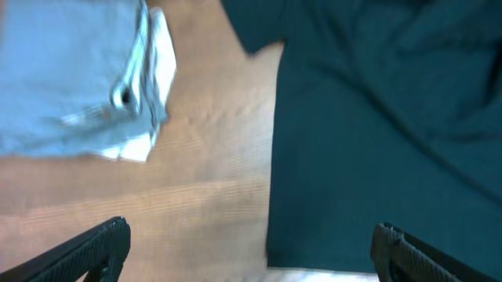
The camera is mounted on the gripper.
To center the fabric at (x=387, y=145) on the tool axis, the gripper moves 221 millimetres to the right and 115 millimetres down.
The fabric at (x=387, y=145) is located 389 millimetres from the end effector's fingertips.
